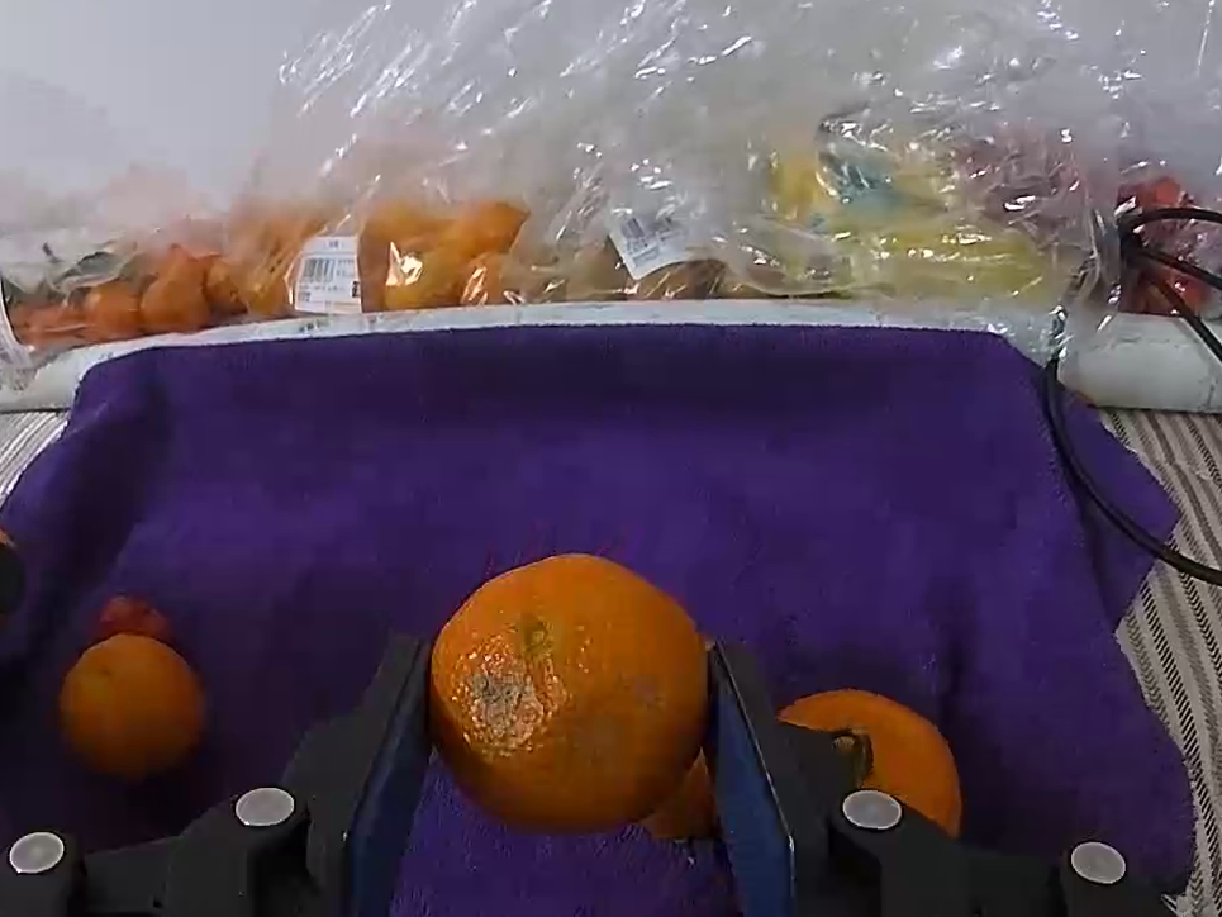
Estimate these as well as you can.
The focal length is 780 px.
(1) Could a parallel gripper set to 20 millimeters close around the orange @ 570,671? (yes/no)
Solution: No
